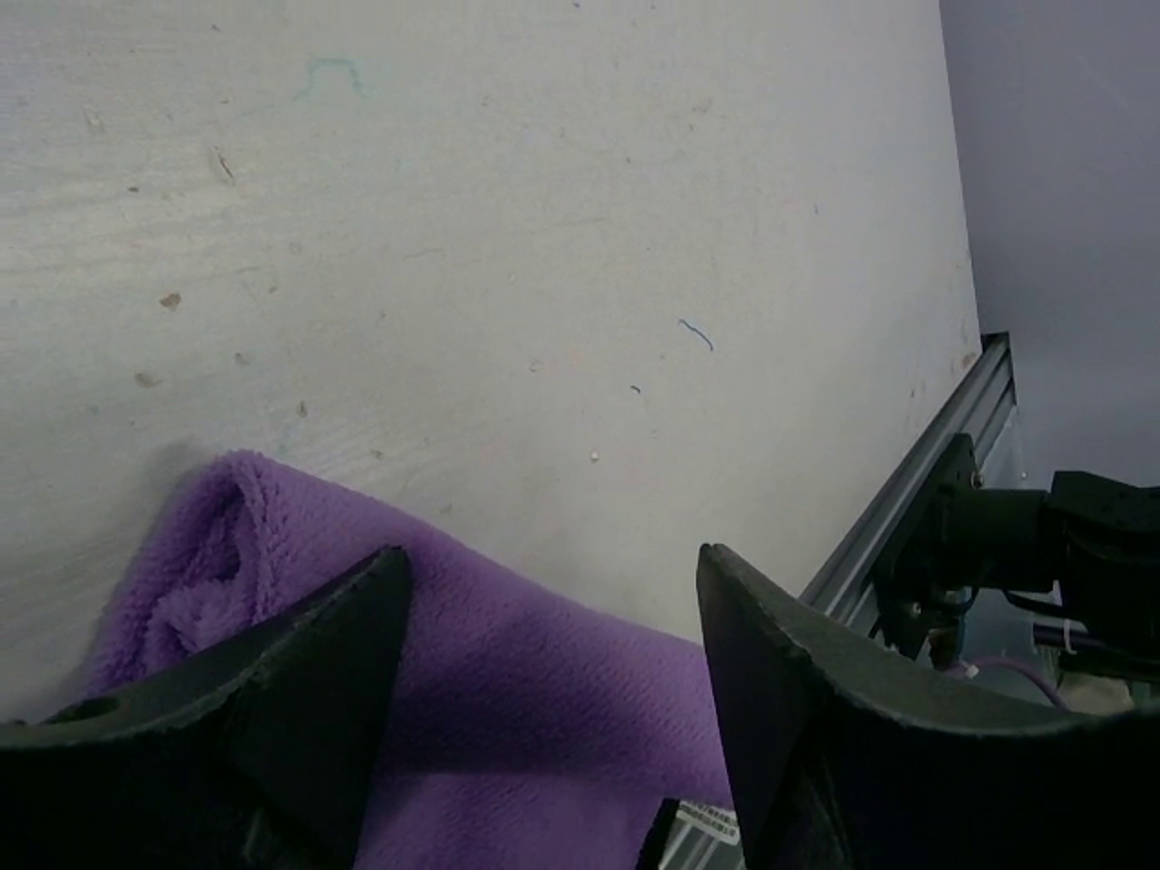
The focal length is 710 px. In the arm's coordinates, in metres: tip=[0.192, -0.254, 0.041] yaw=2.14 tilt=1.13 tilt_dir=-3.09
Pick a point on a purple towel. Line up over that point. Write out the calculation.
Purple towel: pixel (550, 716)
Where the gripper would land: (498, 551)
Error right in the image ~ 0.003 m
Error up in the image ~ -0.035 m
Image right, in the arm's axes = (cos(yaw), sin(yaw)) = (cos(2.14), sin(2.14)) = (-0.539, 0.842)
Image up, in the arm's axes = (-sin(yaw), cos(yaw)) = (-0.842, -0.539)
Move = error right * image right + error up * image up = 0.003 * (-0.539, 0.842) + (-0.035) * (-0.842, -0.539) = (0.028, 0.021) m
Target = tip + move = (0.192, -0.254) + (0.028, 0.021) = (0.220, -0.233) m
Distance to move = sqrt(0.028**2 + 0.021**2) = 0.035 m
Lined up before moving (within 0.02 m)? 0.035 >= 0.02, so no
